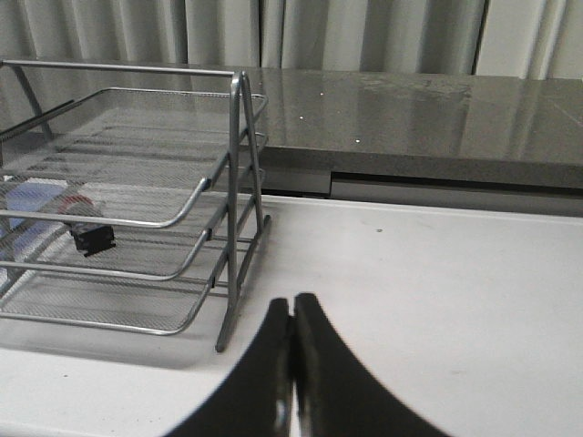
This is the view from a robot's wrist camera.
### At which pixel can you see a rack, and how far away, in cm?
(138, 218), 40.1 cm

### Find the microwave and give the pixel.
No microwave in this image.

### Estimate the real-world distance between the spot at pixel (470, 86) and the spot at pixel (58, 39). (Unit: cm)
113.2

